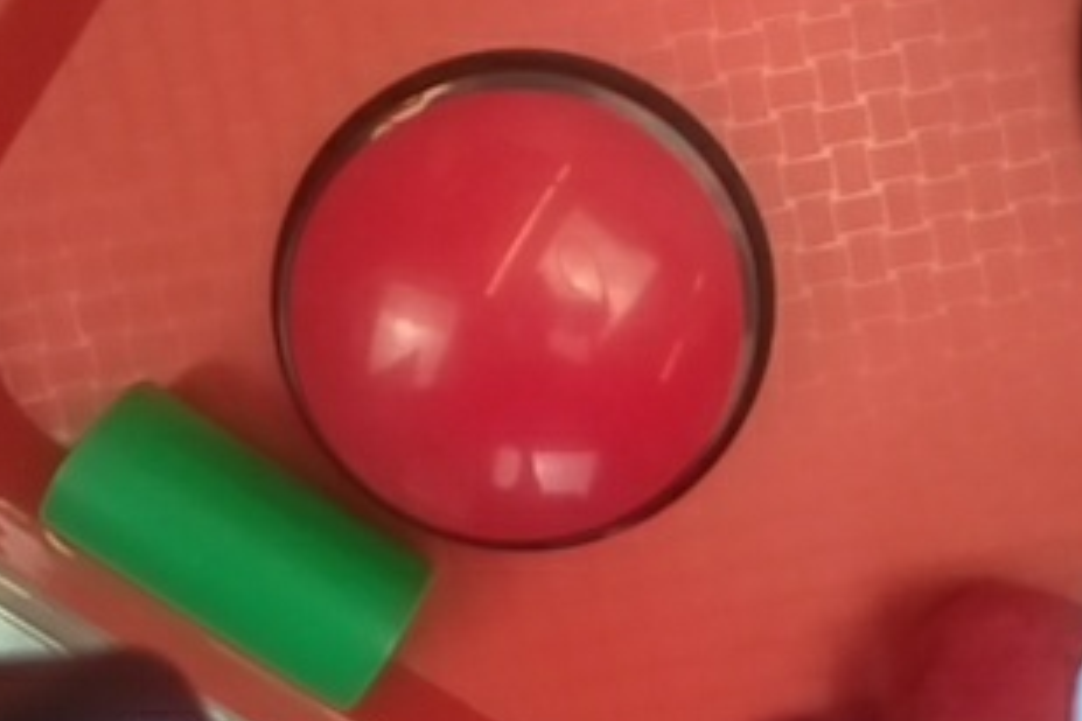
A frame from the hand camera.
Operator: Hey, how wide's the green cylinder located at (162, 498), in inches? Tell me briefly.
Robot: To fit around the green cylinder located at (162, 498), the fingers should spread 1.0 inches.
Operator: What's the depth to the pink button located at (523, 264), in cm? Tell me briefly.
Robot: The pink button located at (523, 264) lies at roughly 16.7 centimeters from the camera.
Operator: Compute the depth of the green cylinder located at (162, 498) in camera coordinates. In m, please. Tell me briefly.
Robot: The estimated depth of the green cylinder located at (162, 498) from the camera is 0.180 meters.
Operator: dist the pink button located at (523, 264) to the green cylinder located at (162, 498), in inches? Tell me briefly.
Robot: Straight-line distance, the pink button located at (523, 264) to the green cylinder located at (162, 498): 2.8 inches.
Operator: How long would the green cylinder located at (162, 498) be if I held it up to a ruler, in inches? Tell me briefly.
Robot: From one end to the other, the green cylinder located at (162, 498) is roughly 2.3 inches.
